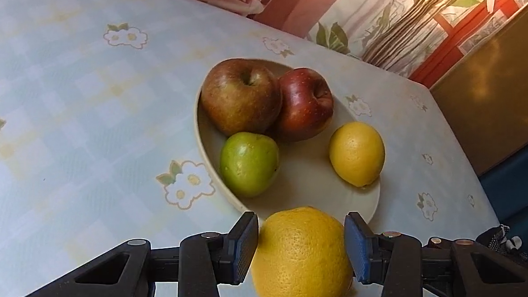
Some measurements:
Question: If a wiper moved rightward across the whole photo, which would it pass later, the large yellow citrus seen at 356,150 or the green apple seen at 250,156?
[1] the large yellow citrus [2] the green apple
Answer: 1

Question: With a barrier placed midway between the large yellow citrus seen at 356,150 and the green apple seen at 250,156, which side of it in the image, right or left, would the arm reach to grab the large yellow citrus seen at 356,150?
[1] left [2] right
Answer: 2

